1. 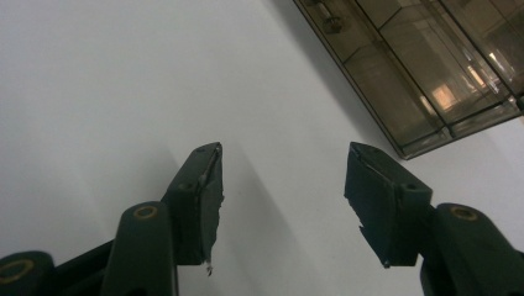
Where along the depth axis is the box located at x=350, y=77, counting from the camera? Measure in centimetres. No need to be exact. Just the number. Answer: 19
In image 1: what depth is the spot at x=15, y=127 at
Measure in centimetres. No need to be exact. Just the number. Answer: 11
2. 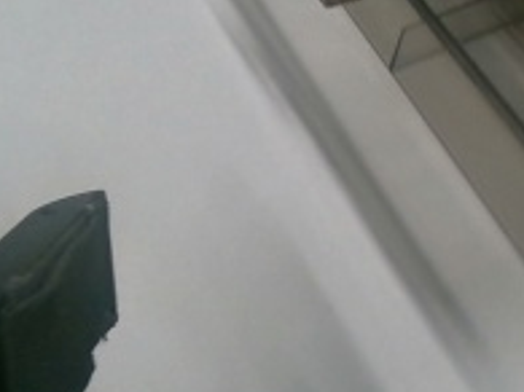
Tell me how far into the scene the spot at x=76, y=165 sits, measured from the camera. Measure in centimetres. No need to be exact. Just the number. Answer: 18
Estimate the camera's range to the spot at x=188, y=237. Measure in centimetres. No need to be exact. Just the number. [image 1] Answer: 7
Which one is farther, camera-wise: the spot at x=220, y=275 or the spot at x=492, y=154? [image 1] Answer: spot at x=492, y=154
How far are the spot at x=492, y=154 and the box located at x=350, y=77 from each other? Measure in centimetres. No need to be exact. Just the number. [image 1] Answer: 16
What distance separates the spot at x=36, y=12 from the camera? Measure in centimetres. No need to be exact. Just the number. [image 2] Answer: 20
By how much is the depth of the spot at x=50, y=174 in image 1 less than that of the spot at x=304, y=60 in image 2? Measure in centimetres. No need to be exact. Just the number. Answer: 10
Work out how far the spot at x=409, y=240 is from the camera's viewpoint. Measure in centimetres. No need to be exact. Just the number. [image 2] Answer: 18
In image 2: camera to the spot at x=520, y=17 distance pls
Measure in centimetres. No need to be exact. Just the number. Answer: 21
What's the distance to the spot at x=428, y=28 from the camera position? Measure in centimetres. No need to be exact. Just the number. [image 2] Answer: 14
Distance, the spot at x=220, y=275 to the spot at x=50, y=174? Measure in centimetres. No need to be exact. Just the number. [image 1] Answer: 8
